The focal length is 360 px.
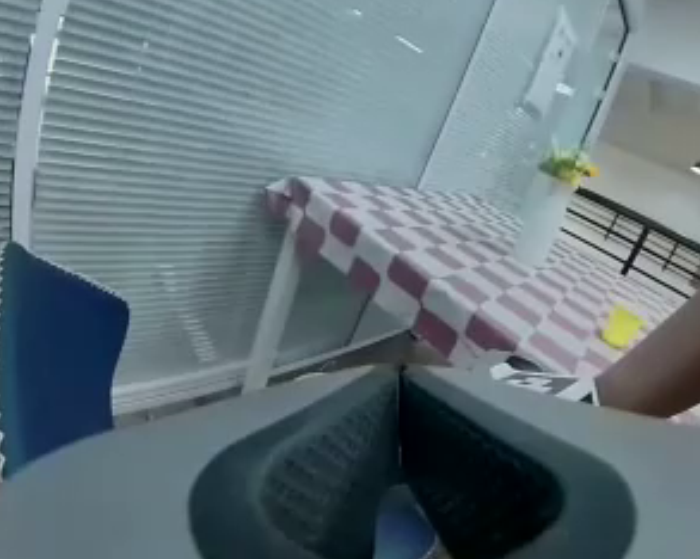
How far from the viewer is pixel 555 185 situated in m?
0.842

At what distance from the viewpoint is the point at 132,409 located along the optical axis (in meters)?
1.037

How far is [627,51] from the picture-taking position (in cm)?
206.3

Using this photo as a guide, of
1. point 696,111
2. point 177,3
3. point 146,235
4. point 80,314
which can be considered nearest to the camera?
point 80,314

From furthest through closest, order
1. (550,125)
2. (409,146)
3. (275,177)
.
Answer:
(550,125)
(409,146)
(275,177)

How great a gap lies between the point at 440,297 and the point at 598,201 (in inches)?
127.33

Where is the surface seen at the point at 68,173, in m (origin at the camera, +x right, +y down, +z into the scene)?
(-0.538, -0.169, 0.588)

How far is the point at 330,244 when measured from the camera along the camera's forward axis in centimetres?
80.9

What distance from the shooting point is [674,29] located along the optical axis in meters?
1.772

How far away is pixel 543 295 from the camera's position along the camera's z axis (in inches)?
29.90

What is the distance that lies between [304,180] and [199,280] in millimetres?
376

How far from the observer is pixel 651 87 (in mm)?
3400

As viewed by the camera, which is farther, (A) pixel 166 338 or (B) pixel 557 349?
(A) pixel 166 338

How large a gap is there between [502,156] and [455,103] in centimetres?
58.8

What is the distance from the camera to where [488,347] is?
568 millimetres

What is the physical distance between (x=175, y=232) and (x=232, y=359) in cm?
52.9

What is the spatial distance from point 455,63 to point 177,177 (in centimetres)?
93.5

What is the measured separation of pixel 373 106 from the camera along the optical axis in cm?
93.9

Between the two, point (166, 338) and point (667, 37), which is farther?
point (667, 37)

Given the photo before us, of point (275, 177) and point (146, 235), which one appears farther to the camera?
point (275, 177)

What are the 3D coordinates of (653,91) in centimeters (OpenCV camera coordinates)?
(412.8, -237.2, 340.3)

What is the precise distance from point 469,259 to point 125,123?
2.560ft

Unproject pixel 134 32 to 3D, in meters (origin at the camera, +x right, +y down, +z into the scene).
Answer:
(-0.403, -0.411, 0.507)
